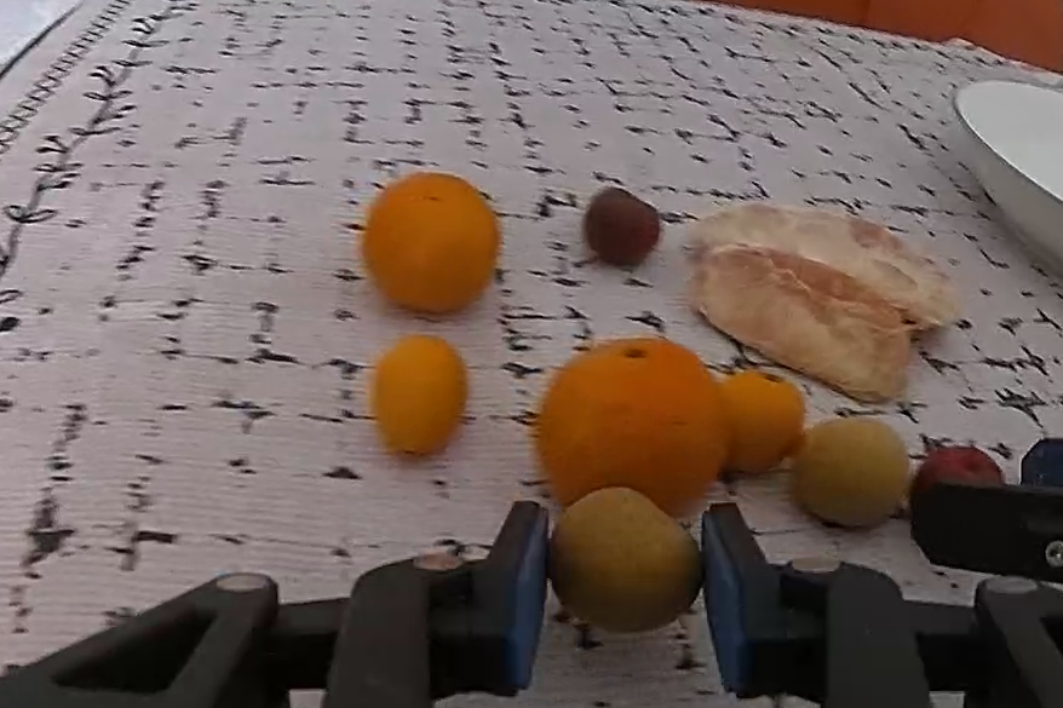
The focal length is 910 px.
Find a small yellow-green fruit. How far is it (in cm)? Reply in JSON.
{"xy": [622, 557], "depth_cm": 13.3}
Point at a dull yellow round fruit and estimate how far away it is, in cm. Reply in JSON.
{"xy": [851, 472], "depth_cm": 19.6}
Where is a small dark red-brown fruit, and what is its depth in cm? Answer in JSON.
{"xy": [622, 226], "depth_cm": 27.7}
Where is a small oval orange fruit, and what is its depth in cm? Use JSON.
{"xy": [419, 393], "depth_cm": 19.2}
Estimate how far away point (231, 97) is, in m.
0.336
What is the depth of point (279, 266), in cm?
24.4
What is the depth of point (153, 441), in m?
0.181
